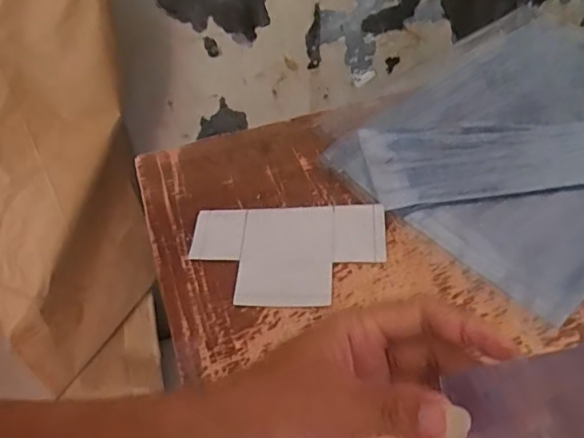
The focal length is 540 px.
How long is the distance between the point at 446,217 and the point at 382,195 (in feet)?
0.20

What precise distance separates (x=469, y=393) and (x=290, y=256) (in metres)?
0.23

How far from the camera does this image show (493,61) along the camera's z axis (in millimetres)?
626

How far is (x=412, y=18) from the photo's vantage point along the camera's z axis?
3.170 feet

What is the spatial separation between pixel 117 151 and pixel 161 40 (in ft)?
0.77

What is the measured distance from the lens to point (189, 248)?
1.554ft

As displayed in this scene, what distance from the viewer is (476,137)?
54.0 centimetres

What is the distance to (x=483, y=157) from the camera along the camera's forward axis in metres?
0.52

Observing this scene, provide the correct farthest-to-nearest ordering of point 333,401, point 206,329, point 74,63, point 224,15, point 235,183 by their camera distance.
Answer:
point 224,15 > point 74,63 > point 235,183 > point 206,329 > point 333,401

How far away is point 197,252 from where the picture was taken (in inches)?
18.57

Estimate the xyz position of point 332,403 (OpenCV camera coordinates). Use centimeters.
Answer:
(1.9, 8.8, 25.8)

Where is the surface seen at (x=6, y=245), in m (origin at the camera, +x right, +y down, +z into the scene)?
(-0.459, 0.043, 0.868)

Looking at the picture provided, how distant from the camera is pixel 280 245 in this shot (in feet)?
1.54

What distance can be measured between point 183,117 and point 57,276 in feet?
1.16

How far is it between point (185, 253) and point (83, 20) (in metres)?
0.40

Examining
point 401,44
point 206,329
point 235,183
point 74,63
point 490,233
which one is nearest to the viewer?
point 206,329

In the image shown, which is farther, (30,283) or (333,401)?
(30,283)

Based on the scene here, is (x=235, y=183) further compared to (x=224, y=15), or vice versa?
(x=224, y=15)

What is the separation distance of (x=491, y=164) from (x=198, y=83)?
1.904 ft

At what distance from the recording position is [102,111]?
2.671 feet

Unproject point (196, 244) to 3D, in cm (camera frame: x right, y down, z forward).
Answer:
(-8.5, 2.2, 47.7)

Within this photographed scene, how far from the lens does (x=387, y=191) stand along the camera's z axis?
1.623 ft

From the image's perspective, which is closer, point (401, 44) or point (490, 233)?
point (490, 233)
